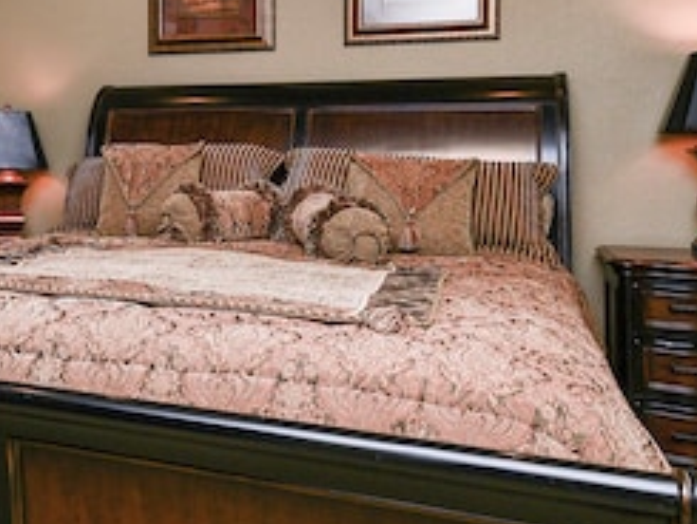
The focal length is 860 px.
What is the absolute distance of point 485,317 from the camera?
1.91m

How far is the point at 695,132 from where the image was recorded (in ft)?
11.6

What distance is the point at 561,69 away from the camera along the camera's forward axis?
3.87 m

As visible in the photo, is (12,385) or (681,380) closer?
(12,385)

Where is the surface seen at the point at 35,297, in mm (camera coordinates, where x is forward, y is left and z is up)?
(1825, 696, -83)

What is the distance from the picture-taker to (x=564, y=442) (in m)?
1.44

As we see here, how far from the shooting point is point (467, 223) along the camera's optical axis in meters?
3.25

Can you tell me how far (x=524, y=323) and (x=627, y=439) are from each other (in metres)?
0.41

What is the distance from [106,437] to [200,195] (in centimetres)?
193

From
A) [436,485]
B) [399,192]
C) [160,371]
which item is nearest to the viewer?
[436,485]

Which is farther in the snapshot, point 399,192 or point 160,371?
point 399,192

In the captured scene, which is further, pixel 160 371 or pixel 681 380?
pixel 681 380

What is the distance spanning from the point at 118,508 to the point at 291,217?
182cm

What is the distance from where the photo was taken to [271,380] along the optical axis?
1.51 meters

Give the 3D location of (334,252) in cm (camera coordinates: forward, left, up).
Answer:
(288, 6, 4)

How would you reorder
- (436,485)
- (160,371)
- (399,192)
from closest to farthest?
(436,485) < (160,371) < (399,192)

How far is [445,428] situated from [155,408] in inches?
18.0

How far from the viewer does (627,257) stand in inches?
134

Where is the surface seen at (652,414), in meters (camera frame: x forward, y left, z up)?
(3.38, -1.01, -0.52)

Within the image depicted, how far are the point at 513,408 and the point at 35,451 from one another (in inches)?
31.5

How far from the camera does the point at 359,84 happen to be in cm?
393

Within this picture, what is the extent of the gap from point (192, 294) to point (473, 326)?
59 cm

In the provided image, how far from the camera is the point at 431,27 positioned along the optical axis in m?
3.94
